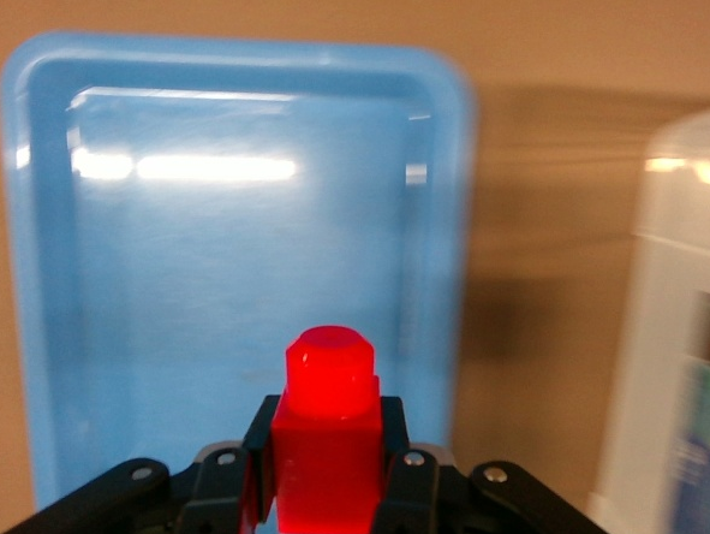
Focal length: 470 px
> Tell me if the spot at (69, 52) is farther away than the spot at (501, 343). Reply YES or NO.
NO
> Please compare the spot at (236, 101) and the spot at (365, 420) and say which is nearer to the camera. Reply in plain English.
Checking the spot at (236, 101) against the spot at (365, 420), the one with less depth is the spot at (365, 420).
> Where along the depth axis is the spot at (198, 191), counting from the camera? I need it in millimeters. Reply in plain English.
The distance between the lens and the spot at (198, 191) is 298 mm.
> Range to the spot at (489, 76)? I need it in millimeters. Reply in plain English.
By my estimate, the spot at (489, 76) is 287 mm from the camera.
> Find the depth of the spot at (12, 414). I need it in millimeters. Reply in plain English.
Relative to the camera, the spot at (12, 414) sits at a depth of 327 mm.
